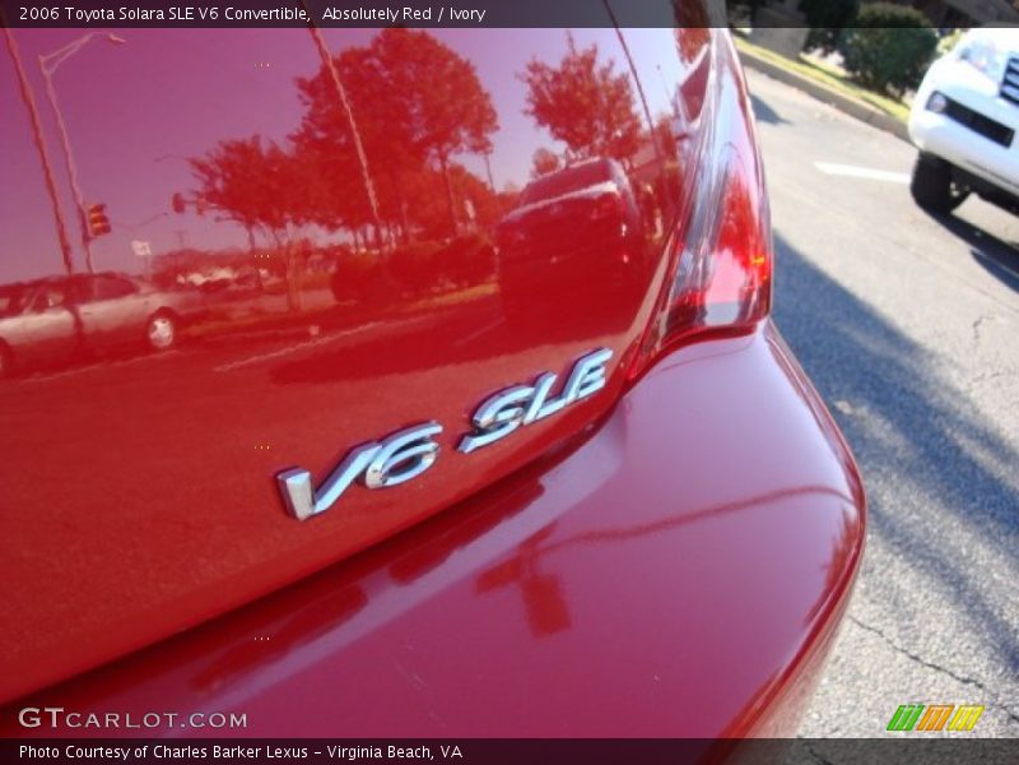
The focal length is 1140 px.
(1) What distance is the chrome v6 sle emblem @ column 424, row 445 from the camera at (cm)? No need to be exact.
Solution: ~56 centimetres
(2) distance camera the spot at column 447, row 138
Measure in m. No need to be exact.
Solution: ~0.54 metres
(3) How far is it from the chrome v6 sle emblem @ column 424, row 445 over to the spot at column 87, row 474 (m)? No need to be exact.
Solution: ~0.16 metres
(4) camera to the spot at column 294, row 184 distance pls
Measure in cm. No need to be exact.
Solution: ~50 centimetres
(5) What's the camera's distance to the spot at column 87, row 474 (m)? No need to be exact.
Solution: ~0.47 metres
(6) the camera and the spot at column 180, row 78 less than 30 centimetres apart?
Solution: no
